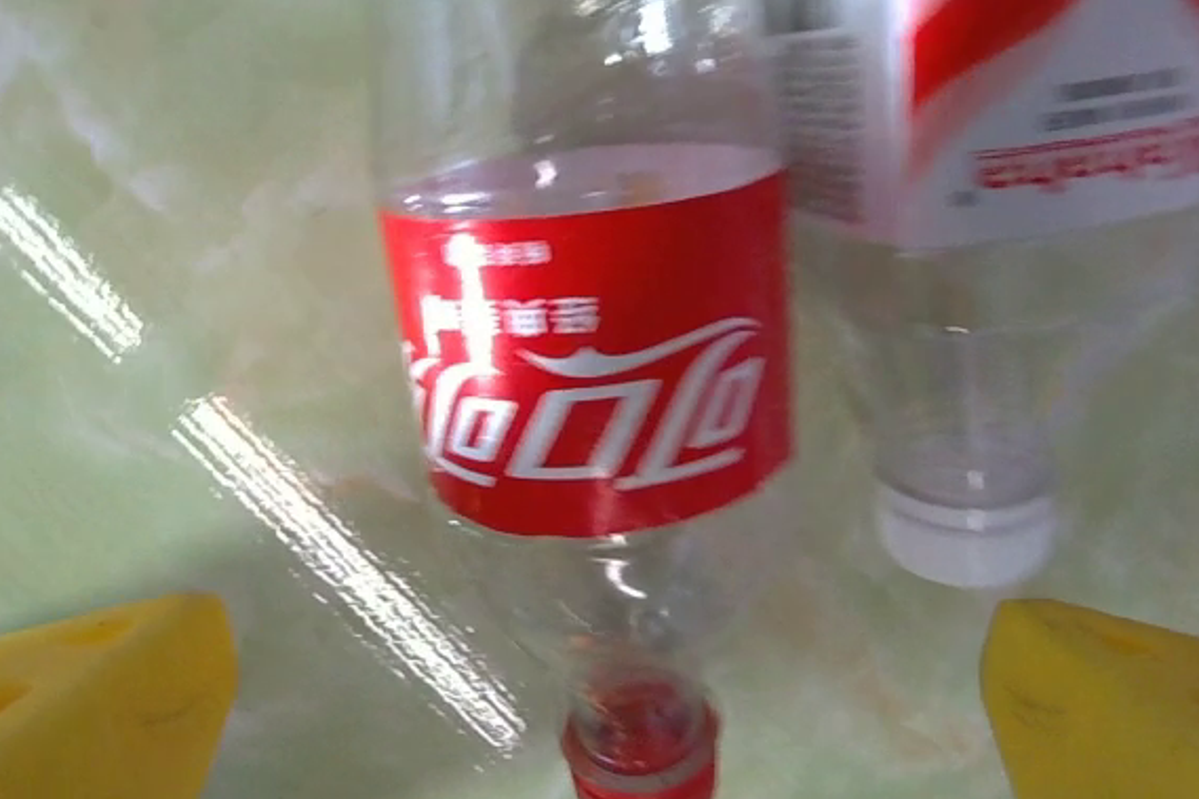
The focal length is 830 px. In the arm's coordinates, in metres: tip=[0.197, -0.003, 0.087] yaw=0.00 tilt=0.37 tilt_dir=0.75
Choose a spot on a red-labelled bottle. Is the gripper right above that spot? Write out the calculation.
Red-labelled bottle: pixel (586, 353)
Spot straight below the gripper: (568, 509)
Offset right in the image ≈ 0.003 m
Offset up in the image ≈ 0.023 m
Image right, in the arm's axes = (cos(yaw), sin(yaw)) = (cos(0.00), sin(0.00)) = (1.000, 0.000)
Image up, in the arm's axes = (-sin(yaw), cos(yaw)) = (0.000, 1.000)
Move = offset right · image right + offset up · image up = 0.003 · (1.000, 0.000) + 0.023 · (0.000, 1.000) = (0.003, 0.023) m
Goal = tip + move = (0.197, -0.003) + (0.003, 0.023) = (0.200, 0.020) m
Distance to move = √(0.003² + 0.023²) = 0.023 m
Lined up (within 0.02 m)? 0.023 ≥ 0.02, so no
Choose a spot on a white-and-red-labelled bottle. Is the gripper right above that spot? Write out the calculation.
White-and-red-labelled bottle: pixel (1018, 57)
Spot straight below the gripper: (568, 509)
Offset right in the image ≈ 0.060 m
Offset up in the image ≈ 0.061 m
Image right, in the arm's axes = (cos(yaw), sin(yaw)) = (cos(0.00), sin(0.00)) = (1.000, 0.000)
Image up, in the arm's axes = (-sin(yaw), cos(yaw)) = (0.000, 1.000)
Move = offset right · image right + offset up · image up = 0.060 · (1.000, 0.000) + 0.061 · (0.000, 1.000) = (0.060, 0.061) m
Goal = tip + move = (0.197, -0.003) + (0.060, 0.061) = (0.257, 0.058) m
Distance to move = √(0.060² + 0.061²) = 0.086 m
Lined up (within 0.02 m)? 0.086 ≥ 0.02, so no
